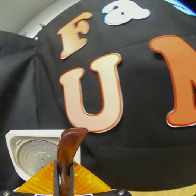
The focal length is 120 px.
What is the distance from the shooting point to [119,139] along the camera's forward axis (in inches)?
12.99

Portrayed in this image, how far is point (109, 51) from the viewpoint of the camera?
0.35 metres

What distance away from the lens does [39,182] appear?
71 millimetres

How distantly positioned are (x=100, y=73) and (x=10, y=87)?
1.611 ft

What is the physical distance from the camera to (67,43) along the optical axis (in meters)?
0.44

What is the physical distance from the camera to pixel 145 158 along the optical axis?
0.29m

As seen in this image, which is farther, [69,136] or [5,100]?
[5,100]

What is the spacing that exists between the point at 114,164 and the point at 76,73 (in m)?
0.36

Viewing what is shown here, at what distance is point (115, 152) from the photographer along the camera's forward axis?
0.33m

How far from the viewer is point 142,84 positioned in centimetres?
31.5

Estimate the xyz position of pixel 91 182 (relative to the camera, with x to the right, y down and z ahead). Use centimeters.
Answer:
(0.1, 8.5, 8.3)

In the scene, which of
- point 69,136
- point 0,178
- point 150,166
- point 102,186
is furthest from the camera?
point 0,178

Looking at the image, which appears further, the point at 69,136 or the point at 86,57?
the point at 86,57

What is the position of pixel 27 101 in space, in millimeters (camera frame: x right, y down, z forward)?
(-372, 14, 556)

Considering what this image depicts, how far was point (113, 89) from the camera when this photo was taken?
1.106 feet

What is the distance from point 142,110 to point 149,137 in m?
0.09

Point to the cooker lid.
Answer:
[31, 154]

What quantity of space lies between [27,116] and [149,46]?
2.079 feet
